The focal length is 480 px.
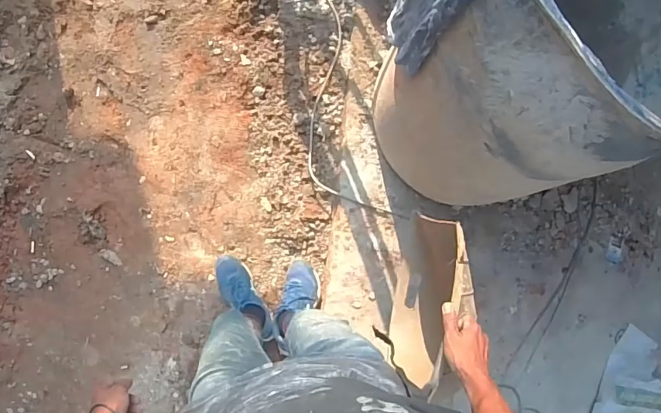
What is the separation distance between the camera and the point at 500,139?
0.826 meters

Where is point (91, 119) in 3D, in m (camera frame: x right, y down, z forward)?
(-0.798, -0.288, 1.436)

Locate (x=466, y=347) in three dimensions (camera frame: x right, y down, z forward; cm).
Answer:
(20.6, 20.6, 66.0)

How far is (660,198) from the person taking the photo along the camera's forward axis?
152.3 cm

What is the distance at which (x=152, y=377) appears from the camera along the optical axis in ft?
4.564

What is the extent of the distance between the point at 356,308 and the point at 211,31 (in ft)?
3.374

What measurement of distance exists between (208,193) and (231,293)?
33.7cm

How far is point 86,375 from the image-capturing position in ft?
4.412

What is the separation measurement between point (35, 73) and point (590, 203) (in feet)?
6.530

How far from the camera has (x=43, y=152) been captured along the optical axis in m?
1.389

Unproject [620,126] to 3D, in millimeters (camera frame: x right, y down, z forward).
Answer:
(439, -104, 606)

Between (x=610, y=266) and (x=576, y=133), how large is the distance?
3.486 feet

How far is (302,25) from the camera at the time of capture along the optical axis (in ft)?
4.976

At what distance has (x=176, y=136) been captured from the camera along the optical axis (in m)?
1.468

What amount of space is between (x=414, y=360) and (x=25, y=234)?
1.273m

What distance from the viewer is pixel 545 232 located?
1464 mm

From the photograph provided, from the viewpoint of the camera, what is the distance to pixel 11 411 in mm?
1272
